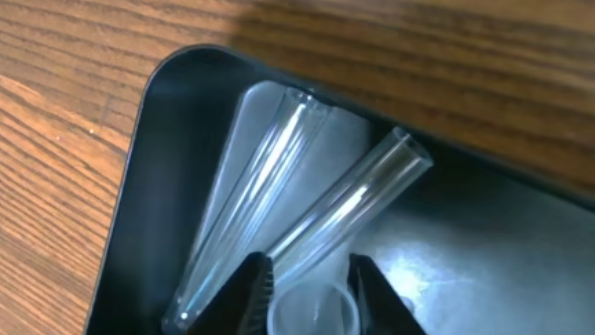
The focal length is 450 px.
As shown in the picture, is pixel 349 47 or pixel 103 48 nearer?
pixel 349 47

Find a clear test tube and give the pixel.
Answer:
(313,324)

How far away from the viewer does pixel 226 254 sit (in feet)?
0.571

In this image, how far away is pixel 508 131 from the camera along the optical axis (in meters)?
0.138

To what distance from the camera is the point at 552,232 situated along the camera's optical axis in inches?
5.47

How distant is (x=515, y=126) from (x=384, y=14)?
0.179 feet

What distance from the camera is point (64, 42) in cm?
19.5

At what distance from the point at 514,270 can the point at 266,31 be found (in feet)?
0.382

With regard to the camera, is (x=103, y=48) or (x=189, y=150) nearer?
(x=189, y=150)

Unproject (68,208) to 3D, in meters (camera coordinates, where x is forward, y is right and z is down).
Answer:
(0.209, -0.104, 0.019)

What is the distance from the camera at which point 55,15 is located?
0.194 metres

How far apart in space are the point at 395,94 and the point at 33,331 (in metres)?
0.209

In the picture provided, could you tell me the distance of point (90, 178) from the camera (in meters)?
0.201

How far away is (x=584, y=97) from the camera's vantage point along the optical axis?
12.9 centimetres

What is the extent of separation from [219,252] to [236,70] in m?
0.069

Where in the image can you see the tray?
[145, 152]

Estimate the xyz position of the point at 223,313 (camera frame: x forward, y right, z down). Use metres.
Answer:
(0.075, -0.012, 0.024)

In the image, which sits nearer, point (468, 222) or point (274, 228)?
point (468, 222)

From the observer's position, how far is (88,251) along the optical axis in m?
0.208
